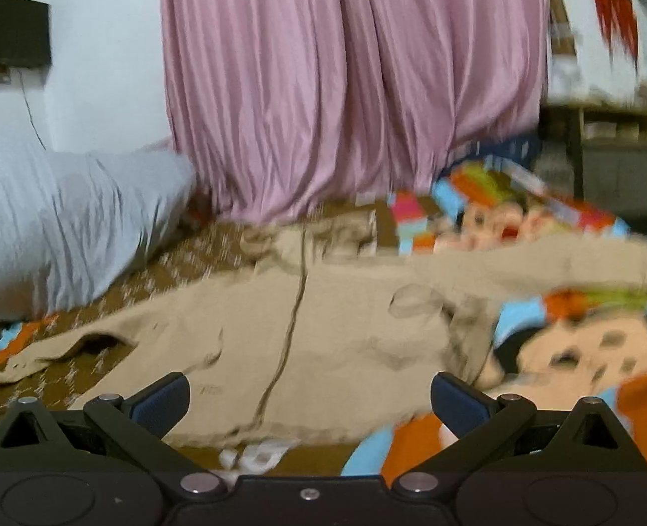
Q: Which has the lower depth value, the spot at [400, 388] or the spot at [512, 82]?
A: The spot at [400, 388]
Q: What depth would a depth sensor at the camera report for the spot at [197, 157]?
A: Approximately 150.6 cm
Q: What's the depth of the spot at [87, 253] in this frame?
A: Approximately 87.1 cm
